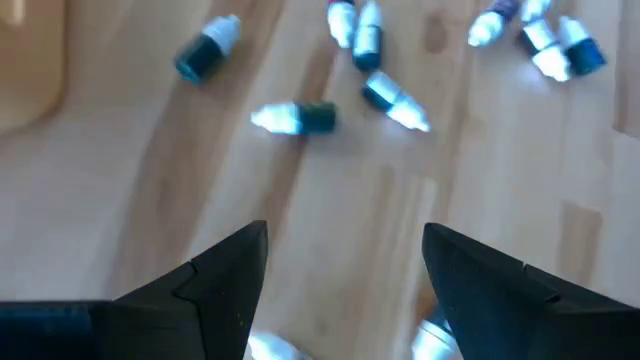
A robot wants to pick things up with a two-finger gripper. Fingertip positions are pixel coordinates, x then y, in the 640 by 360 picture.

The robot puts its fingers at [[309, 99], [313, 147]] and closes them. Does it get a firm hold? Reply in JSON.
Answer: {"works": true}

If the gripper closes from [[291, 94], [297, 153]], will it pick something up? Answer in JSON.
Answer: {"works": true}

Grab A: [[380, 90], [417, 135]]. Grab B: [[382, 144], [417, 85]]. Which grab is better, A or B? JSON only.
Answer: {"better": "B", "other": "finger_hits_object"}

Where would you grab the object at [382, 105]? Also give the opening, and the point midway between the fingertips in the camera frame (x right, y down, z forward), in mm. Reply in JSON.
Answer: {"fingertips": [[379, 129], [408, 89]], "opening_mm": 36, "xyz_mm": [47, -48, 211]}

